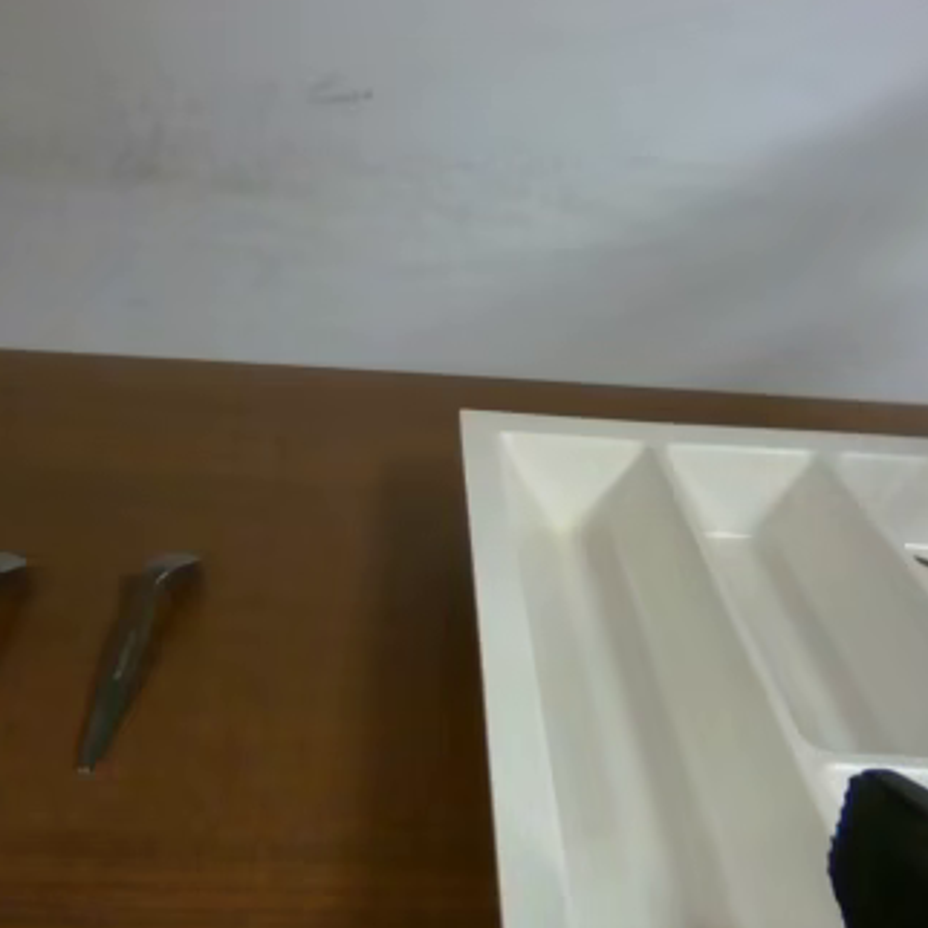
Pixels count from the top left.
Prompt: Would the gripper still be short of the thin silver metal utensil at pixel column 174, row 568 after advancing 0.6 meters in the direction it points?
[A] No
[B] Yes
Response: [A] No

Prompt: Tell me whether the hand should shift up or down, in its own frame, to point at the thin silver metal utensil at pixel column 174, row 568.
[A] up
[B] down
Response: [B] down

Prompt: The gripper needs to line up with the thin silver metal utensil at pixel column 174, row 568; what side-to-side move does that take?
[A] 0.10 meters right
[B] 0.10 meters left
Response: [B] 0.10 meters left

